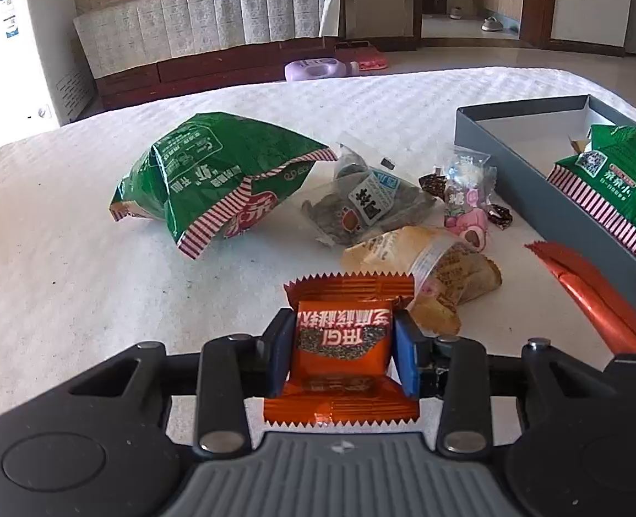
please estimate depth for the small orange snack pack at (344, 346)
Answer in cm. 14.6 centimeters
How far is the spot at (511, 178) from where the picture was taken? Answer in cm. 26.5 centimeters
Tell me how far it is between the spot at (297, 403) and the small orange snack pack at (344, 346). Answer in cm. 2.8 centimeters
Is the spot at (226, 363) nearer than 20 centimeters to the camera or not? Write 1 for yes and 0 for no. 1
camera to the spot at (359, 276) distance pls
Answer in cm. 16.5 centimeters
